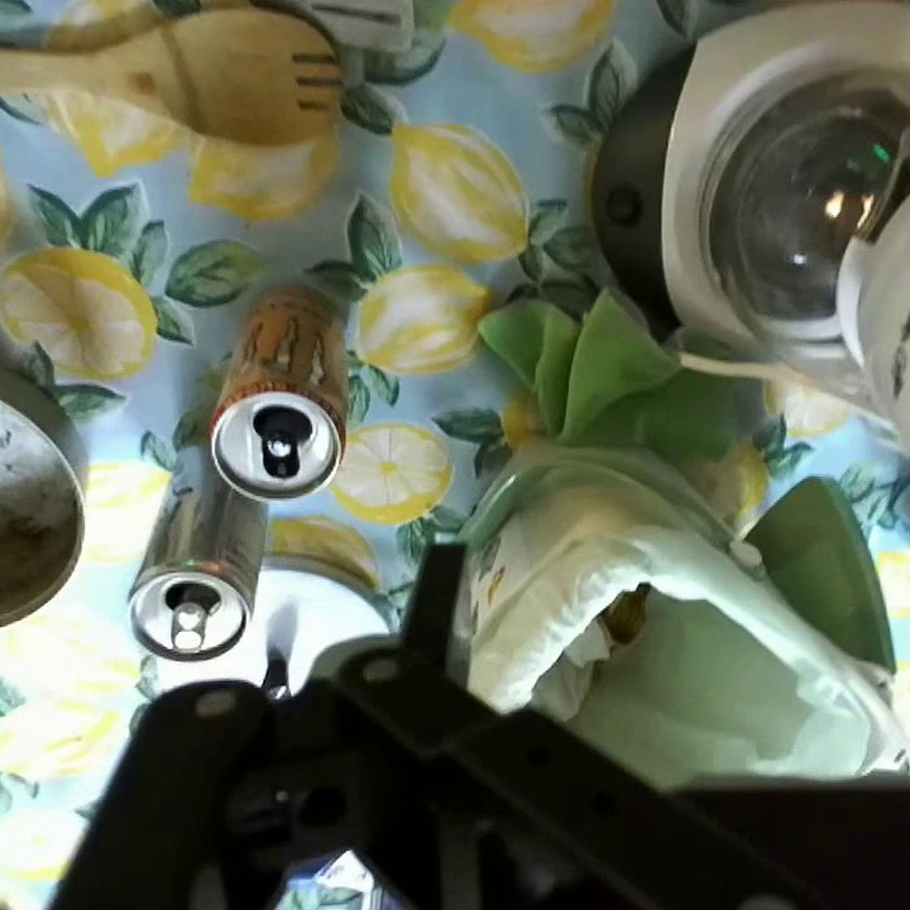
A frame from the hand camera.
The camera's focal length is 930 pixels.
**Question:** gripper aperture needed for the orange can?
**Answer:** approx. 54 mm

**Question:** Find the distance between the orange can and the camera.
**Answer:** approx. 394 mm

